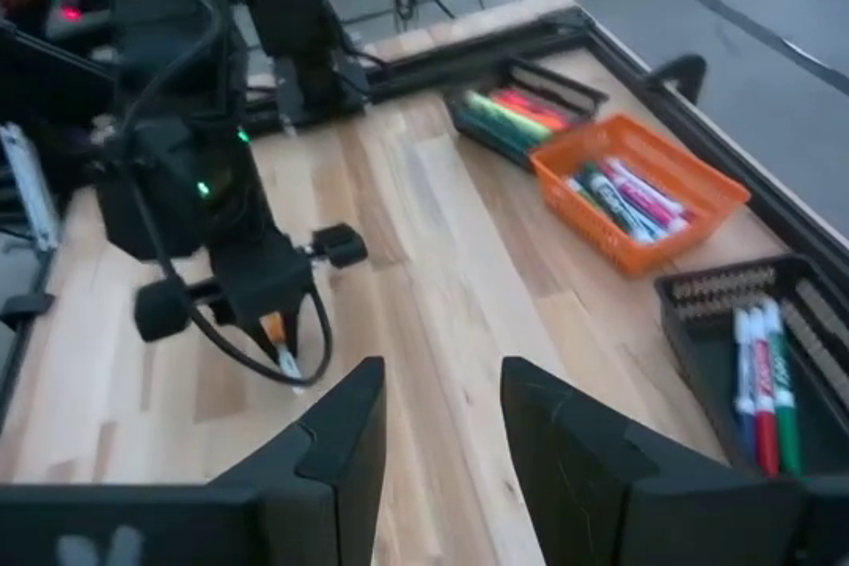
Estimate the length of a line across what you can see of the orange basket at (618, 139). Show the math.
Real span ≈ 12.2 cm
Edge pixels: (587, 238), (670, 141)
Span in the image = √((670 − 587)² + (238 − 141)²) = 128 px
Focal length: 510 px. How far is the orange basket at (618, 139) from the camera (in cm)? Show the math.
Distance = focal length × real span / span in the image = 510 × 12.2 / 128 = 48.6 cm
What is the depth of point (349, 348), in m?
0.454
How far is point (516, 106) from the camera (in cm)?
59.3
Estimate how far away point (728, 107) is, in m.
1.843
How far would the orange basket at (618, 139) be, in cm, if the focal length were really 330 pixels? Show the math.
Distance = focal length × real span / span in the image = 330 × 12.2 / 128 = 31.5 cm
